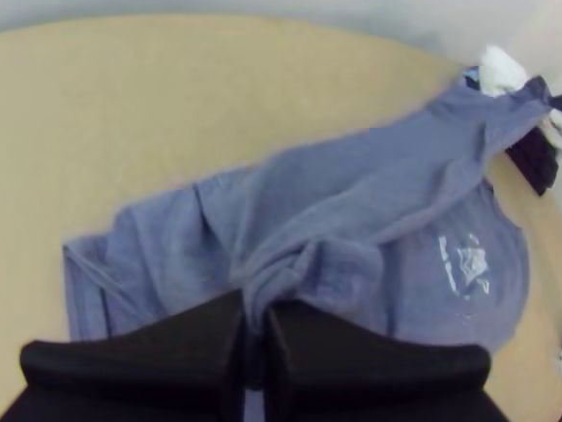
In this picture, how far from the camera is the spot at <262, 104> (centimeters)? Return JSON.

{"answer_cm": 35.6}

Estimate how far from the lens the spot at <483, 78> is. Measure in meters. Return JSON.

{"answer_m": 0.514}

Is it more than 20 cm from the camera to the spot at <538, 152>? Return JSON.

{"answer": true}

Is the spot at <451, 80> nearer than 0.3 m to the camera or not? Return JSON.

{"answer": false}

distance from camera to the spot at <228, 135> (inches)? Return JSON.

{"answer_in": 12.6}

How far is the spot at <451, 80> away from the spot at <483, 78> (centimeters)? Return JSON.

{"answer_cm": 10.5}

